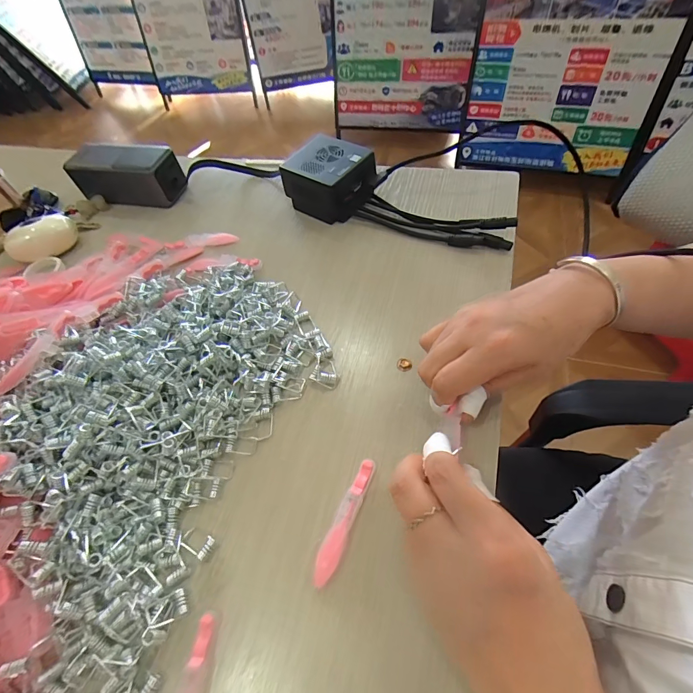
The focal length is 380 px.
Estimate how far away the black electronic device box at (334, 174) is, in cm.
41.8
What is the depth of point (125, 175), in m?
0.45
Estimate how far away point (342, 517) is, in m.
0.24
